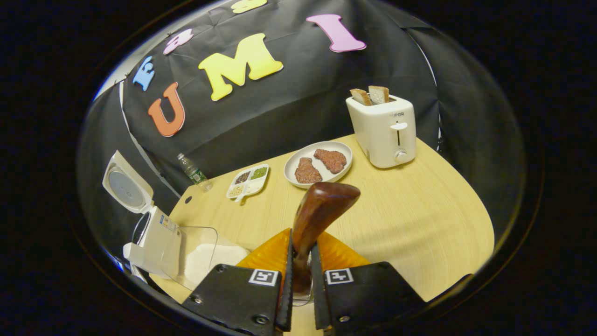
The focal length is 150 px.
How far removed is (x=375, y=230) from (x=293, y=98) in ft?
1.901

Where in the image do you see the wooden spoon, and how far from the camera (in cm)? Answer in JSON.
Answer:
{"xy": [317, 216], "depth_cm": 7.9}

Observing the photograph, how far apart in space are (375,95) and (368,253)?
404mm

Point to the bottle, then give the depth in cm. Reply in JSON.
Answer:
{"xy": [192, 171], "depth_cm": 53.4}

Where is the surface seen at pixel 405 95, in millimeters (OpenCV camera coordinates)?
(509, -408, 497)

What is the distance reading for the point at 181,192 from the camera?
31.30 inches

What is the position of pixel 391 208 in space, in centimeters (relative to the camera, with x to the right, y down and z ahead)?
(17.3, 8.1, 23.8)

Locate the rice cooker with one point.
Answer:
[156,240]

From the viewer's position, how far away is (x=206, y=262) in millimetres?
235

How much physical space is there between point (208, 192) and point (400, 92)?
1035 mm

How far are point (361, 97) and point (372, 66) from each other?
392mm

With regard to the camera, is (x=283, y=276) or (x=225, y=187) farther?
(x=225, y=187)

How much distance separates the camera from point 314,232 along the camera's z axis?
0.291 feet

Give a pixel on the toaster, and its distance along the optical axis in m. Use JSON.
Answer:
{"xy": [384, 132], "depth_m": 0.258}

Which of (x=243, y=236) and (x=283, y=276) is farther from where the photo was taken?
(x=243, y=236)

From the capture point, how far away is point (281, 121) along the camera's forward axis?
0.602 meters

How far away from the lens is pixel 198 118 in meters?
0.581

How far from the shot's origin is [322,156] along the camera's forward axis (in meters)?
0.448

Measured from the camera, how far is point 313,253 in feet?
0.309

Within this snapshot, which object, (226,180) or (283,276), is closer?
(283,276)

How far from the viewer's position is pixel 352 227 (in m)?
0.244
